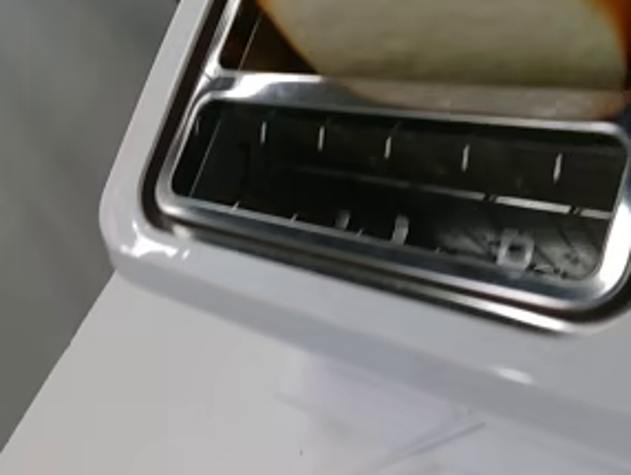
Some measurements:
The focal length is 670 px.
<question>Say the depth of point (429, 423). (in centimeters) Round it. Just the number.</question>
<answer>37</answer>
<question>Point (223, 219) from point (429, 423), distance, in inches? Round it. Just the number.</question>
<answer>8</answer>
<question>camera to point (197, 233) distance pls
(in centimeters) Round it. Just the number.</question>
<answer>21</answer>
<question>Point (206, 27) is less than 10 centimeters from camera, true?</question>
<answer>nope</answer>
